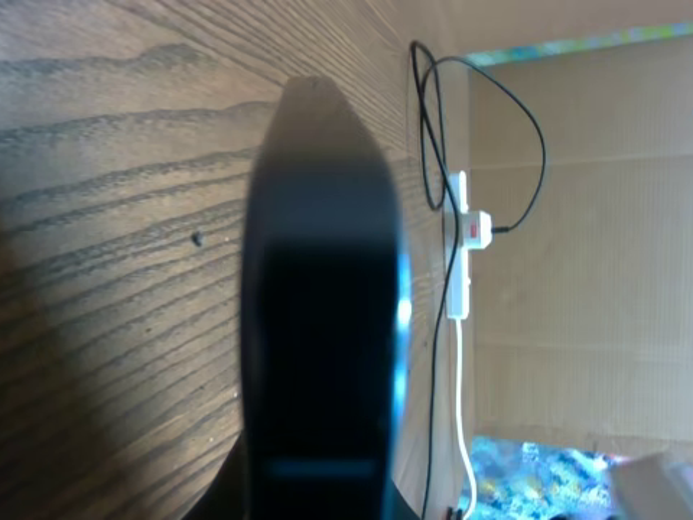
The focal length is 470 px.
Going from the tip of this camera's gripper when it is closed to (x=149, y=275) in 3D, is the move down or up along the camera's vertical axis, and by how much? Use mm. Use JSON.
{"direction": "up", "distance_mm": 29}

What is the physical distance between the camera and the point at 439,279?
0.620 meters

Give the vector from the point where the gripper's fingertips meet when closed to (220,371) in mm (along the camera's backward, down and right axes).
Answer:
(-71, 6, -37)

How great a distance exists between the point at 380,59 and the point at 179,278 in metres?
0.287

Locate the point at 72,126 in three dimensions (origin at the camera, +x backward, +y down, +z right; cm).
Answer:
(-10.9, -3.3, -6.7)

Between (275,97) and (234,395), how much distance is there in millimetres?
128

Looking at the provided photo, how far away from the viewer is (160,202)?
0.138m

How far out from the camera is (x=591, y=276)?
38.63 inches

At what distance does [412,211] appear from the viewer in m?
0.464

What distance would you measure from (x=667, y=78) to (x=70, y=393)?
3.613ft

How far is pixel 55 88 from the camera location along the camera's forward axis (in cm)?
10.5

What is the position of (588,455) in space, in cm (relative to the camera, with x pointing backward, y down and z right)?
(-101.2, 40.9, 50.4)

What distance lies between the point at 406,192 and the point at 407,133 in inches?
2.32

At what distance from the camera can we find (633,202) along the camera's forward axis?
0.944m

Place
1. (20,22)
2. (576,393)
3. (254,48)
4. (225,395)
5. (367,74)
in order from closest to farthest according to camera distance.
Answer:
(20,22)
(225,395)
(254,48)
(367,74)
(576,393)

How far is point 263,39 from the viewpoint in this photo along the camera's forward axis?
0.198 metres

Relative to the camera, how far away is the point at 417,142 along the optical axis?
0.498 meters

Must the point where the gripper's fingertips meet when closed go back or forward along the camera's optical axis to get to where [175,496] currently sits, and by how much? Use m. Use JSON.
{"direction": "forward", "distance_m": 0.047}

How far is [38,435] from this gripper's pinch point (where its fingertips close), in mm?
62

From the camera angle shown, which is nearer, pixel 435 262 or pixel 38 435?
pixel 38 435

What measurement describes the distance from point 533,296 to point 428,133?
60.5 cm

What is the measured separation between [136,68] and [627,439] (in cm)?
114.1

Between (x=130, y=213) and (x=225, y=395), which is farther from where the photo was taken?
(x=225, y=395)

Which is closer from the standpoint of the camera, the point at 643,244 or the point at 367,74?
the point at 367,74

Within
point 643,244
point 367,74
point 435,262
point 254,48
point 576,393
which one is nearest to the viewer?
point 254,48

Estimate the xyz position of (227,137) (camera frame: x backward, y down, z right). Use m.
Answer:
(-0.171, -0.045, -0.044)

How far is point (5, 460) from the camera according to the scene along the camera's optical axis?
0.093 meters
